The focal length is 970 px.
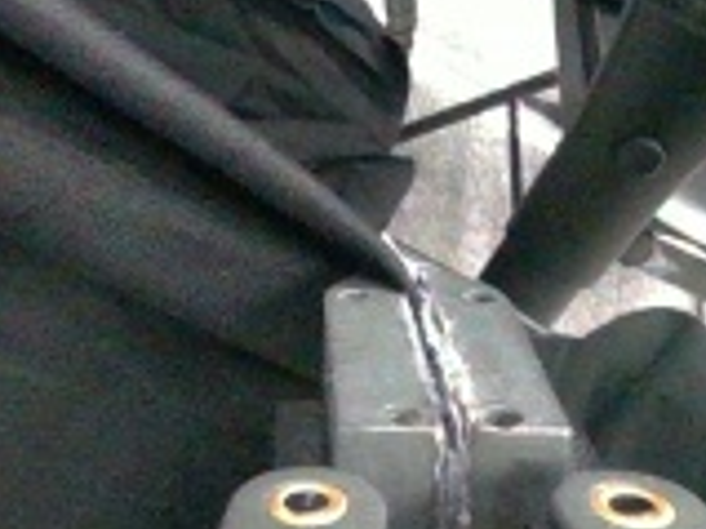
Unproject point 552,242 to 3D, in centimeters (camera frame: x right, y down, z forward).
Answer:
(11.2, -1.2, 54.8)

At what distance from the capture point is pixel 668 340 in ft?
1.251

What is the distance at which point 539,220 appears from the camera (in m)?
0.548

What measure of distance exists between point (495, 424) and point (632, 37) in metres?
0.412

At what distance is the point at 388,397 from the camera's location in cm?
9.2

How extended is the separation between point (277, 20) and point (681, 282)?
0.645 meters

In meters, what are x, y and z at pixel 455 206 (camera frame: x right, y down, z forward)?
(0.121, -0.068, 1.158)

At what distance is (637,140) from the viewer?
48.9 cm

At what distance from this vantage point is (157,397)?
0.188 meters

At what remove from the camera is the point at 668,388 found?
0.359 meters

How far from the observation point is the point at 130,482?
0.184 m

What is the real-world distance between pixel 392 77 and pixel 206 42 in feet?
0.209

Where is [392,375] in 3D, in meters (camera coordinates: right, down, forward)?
(0.004, 0.011, 0.097)

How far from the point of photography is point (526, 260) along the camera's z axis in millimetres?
567

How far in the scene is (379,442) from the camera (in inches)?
3.40
